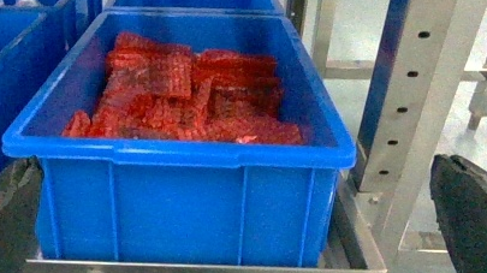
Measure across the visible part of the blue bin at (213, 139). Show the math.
Actual size ≈ 34.6 cm
Edges: (6, 133), (352, 143)
Size in the image = √((352 - 6)² + (143 - 133)²) = 346 px
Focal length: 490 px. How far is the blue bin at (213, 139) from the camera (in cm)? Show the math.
Distance = focal length · actual size / size in the image = 490 · 34.6 / 346 = 49.0 cm
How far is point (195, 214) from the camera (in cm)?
50.6
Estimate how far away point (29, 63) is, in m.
0.815
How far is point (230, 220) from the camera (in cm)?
50.8
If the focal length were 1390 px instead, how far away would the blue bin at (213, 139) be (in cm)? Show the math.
Distance = focal length · actual size / size in the image = 1390 · 34.6 / 346 = 139.0 cm
